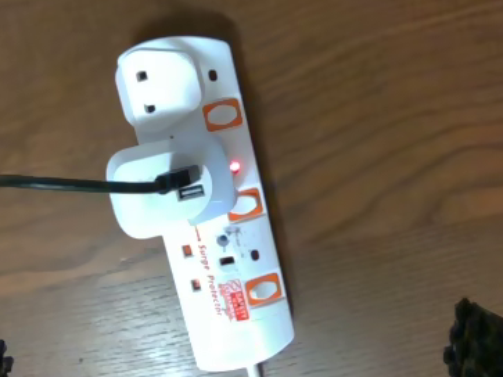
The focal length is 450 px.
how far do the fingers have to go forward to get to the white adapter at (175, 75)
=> 19 cm.
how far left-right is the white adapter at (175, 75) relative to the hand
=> Left: 2 cm.
